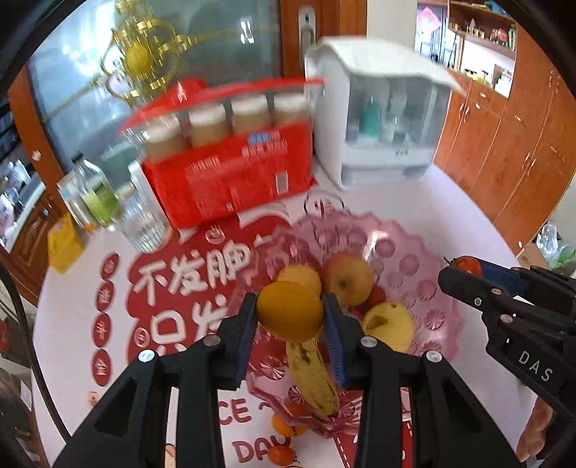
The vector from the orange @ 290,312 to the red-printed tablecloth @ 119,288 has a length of 37 centimeters.
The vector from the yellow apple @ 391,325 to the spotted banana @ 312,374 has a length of 10 centimeters.
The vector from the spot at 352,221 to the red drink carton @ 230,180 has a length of 20 centimeters.
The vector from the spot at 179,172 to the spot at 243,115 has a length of 13 centimeters.
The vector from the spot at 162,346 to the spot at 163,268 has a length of 14 centimeters.
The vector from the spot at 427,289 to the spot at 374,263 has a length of 9 centimeters.
